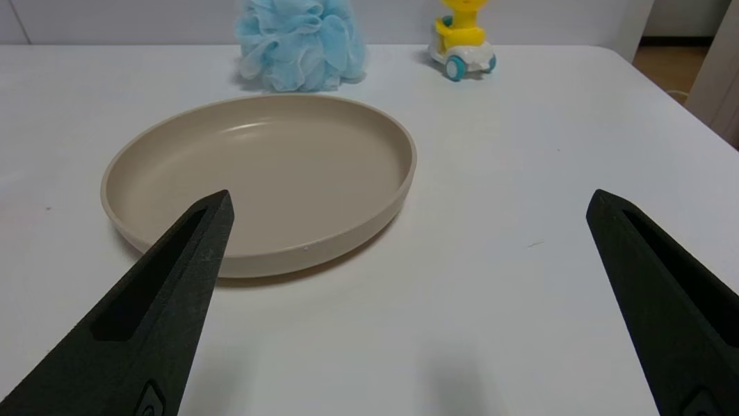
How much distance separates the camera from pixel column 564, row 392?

About 0.207 m.

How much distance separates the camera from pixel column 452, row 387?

About 0.209 m.

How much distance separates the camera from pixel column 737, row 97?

About 1.392 m.

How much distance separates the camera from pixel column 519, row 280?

About 0.267 m.

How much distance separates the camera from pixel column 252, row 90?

About 0.502 m.

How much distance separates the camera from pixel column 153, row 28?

About 0.627 m.

